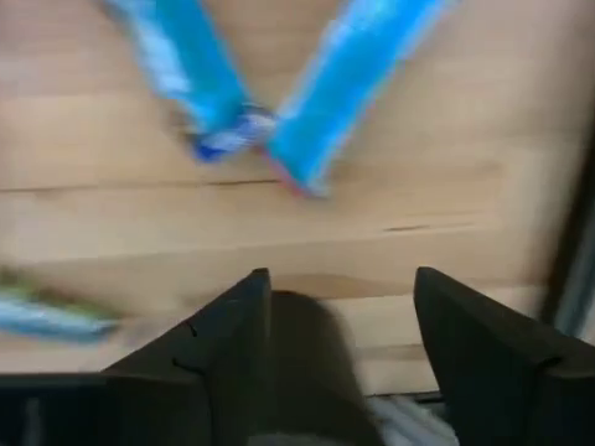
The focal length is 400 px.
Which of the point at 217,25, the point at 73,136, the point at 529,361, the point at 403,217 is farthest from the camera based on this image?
the point at 403,217

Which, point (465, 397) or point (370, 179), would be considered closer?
point (465, 397)

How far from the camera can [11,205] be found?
21.0cm

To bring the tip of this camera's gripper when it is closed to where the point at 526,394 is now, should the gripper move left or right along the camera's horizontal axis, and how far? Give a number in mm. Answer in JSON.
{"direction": "right", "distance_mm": 20}

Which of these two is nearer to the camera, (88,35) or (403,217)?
(88,35)

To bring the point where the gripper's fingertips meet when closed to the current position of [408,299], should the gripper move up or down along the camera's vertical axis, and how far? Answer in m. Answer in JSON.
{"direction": "down", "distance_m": 0.029}

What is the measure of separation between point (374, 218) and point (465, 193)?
0.160 ft

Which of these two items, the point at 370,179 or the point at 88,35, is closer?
the point at 88,35

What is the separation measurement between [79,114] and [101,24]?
0.137 ft

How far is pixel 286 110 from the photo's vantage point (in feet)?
0.596

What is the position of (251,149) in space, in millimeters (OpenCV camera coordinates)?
(-22, -35, 194)

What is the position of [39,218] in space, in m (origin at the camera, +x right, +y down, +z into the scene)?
(-0.134, -0.002, 0.214)

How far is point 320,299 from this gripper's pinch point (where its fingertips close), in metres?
0.138

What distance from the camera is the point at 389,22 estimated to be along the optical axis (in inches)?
6.03

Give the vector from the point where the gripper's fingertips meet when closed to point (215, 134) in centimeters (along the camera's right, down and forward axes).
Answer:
(-5.0, -5.6, 6.5)

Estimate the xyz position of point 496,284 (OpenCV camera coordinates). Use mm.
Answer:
(122, 37, 241)

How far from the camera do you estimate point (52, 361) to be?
0.275m

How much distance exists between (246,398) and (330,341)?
137 mm

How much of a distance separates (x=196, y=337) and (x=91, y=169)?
0.160 meters

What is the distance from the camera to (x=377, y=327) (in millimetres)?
261

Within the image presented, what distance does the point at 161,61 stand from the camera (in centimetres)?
15.8

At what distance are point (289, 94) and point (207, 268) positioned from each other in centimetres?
10.9

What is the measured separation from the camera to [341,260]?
0.756 feet

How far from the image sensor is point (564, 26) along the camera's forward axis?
0.164 m

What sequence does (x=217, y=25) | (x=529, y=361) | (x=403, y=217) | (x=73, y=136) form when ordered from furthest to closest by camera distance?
(x=403, y=217) → (x=73, y=136) → (x=217, y=25) → (x=529, y=361)

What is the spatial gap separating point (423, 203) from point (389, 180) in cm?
2.4

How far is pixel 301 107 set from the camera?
174 millimetres
